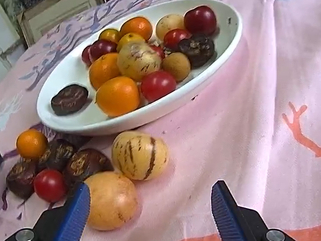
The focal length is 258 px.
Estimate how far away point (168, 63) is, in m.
0.235
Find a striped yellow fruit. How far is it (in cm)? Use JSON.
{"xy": [140, 156], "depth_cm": 16.4}
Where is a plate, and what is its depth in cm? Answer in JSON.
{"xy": [217, 62], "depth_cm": 19.5}
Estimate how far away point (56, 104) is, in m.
0.270
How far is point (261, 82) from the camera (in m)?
0.203
